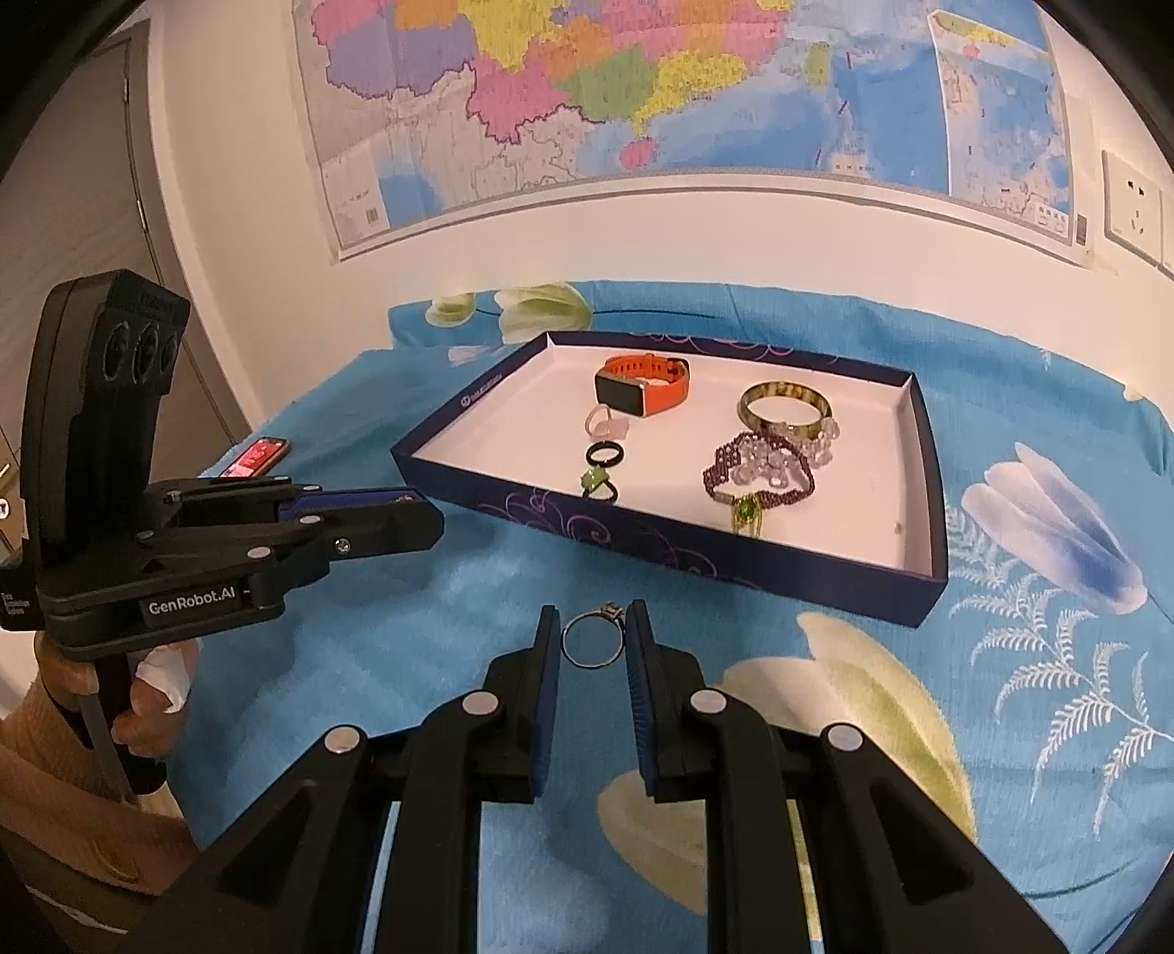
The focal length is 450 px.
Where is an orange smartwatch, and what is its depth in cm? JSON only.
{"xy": [642, 386], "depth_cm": 27.7}
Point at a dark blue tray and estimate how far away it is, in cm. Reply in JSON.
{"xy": [660, 539], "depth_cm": 18.8}
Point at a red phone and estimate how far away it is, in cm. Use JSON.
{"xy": [259, 456], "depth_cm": 35.6}
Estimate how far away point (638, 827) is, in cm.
11.9
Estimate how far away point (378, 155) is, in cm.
40.3
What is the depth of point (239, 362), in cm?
95.8
